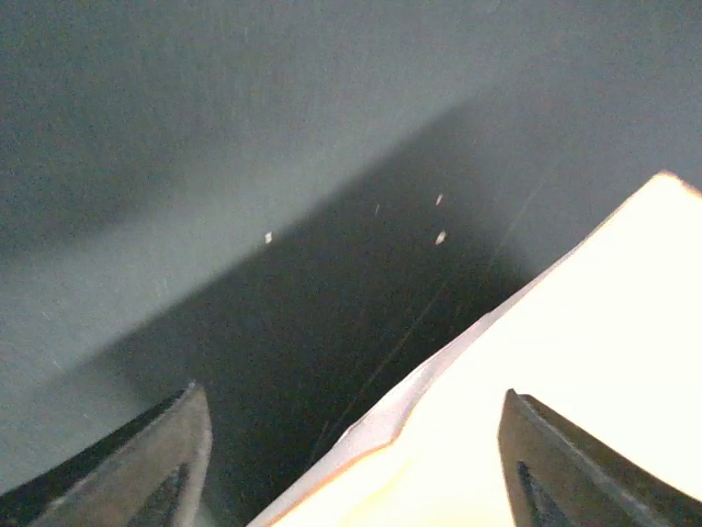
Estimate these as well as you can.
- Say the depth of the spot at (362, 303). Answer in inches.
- 7.2 in, roughly.
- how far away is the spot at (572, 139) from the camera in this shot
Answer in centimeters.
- 22.0 cm from the camera.
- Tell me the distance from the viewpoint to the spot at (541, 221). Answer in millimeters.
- It's roughly 221 mm from the lens.
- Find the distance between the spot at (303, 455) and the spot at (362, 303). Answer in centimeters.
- About 7.1 cm apart.
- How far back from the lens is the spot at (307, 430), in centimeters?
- Maybe 18.4 cm.
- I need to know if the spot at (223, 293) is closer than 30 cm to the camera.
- Yes.
